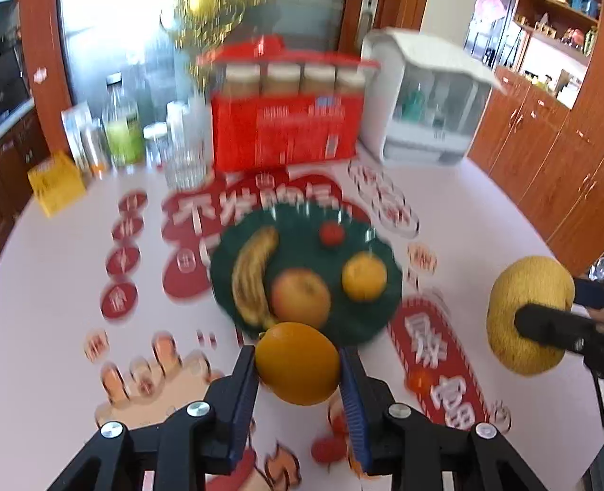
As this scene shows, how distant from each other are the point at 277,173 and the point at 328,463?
0.46 m

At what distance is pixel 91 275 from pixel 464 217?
659 mm

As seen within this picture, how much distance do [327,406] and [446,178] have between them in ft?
1.88

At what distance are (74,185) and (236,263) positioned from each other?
391mm

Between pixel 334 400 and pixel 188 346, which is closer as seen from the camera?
pixel 334 400

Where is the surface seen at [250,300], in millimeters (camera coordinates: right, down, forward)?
(-54, 57, 296)

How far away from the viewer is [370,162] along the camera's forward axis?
1.972 feet

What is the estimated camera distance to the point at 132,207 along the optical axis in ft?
1.42

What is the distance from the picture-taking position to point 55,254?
348 mm

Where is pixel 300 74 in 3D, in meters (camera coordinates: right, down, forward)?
(-0.001, -0.290, 0.435)

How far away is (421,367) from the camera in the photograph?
0.30 meters

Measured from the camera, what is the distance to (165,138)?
498mm

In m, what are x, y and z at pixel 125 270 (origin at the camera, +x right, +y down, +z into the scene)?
(-0.240, 0.029, 0.346)

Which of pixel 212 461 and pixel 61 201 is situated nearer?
pixel 212 461

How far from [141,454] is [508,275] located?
18.4 cm

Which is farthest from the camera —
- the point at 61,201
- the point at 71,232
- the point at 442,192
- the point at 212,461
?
the point at 442,192

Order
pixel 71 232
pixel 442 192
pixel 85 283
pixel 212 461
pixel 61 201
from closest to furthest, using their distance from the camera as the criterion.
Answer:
pixel 212 461
pixel 85 283
pixel 71 232
pixel 61 201
pixel 442 192

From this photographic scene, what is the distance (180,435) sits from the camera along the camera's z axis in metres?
0.06

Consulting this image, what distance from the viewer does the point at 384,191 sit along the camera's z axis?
21.01 inches

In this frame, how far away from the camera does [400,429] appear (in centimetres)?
6.4

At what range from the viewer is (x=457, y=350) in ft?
1.05

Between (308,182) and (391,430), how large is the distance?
1.581 feet

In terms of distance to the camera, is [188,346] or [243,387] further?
[188,346]
